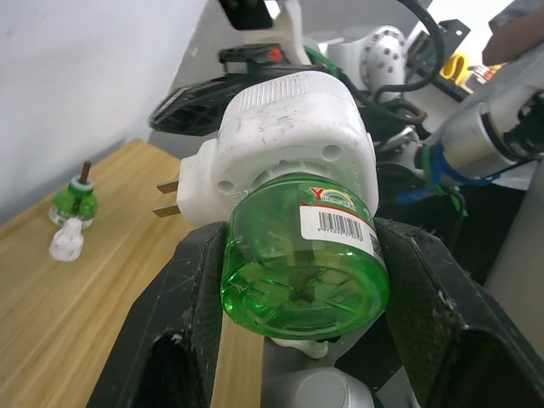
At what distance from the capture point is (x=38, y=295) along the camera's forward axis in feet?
0.920

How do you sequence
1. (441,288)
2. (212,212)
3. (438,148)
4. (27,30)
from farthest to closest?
(438,148) > (27,30) > (212,212) > (441,288)

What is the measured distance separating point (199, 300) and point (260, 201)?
1.24 inches

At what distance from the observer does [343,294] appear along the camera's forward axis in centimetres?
8.1

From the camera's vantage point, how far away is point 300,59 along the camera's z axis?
226mm

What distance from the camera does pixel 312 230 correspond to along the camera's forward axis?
7.6 centimetres

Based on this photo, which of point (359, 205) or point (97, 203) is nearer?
point (359, 205)

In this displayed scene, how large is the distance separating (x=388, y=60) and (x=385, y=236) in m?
0.252

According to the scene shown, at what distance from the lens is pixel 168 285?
66 millimetres

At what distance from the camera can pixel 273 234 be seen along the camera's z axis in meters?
0.078

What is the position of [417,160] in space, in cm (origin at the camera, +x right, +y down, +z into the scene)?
(13.9, -4.3, 32.4)

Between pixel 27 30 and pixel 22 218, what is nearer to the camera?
pixel 27 30

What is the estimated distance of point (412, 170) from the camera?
0.328 meters

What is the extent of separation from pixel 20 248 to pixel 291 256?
0.332 m

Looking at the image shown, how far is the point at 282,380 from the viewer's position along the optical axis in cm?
40.4

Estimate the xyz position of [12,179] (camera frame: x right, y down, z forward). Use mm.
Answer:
(-255, -24, 326)

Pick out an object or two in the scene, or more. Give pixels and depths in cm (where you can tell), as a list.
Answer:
- green bottle [305, 264]: 7.2 cm
- small clear cap [67, 243]

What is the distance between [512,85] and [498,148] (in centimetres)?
5.2
